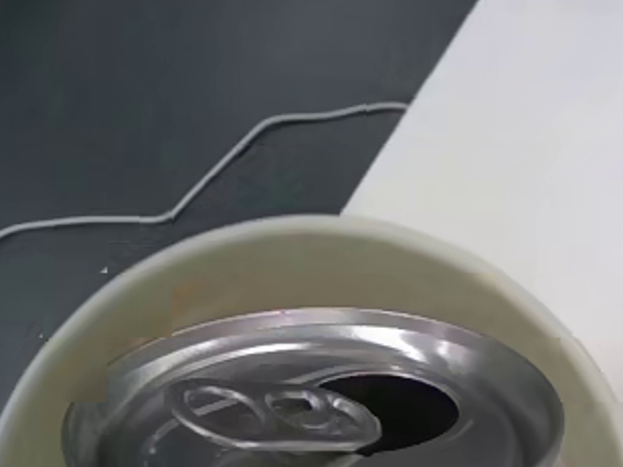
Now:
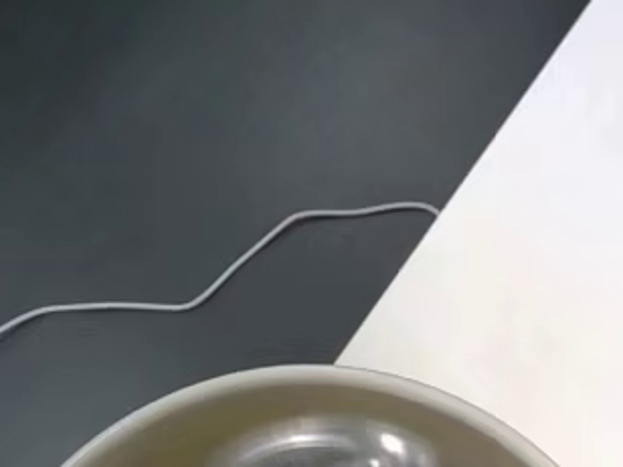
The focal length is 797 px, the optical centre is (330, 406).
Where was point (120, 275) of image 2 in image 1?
[91, 189]
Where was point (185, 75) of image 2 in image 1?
out of view
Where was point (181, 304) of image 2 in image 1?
[155, 216]
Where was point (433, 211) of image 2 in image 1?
[409, 111]
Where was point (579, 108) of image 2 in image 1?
out of view
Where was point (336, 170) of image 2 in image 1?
[308, 72]
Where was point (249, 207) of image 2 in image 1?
[220, 113]
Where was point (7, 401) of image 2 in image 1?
out of view
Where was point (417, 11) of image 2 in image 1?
out of view
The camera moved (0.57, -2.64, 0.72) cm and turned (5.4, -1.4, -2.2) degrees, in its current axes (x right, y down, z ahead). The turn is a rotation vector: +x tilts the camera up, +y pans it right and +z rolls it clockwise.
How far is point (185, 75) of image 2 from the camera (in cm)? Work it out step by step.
Same point in image 1: out of view, so can't triangulate
Depth by eye ≈ 145.3 cm
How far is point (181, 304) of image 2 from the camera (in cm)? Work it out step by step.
Same point in image 1: (155, 216)
Lens distortion: small
Without the rotation = (155, 216) rotated by (-5.4, 1.4, 2.2) degrees = (184, 289)
Parallax in y = 289 - 304 = -15 px
Pixels from centre = 289 - 406 = -117 px
Depth = (focal length · move down - pixels from centre · move ahead) / parallax = (797 · (-2.64) - (-117) · 0.72) / (-15) = (-2104.08 - (-84.24)) / (-15) = -2019.84 / (-15) = 134.7 cm
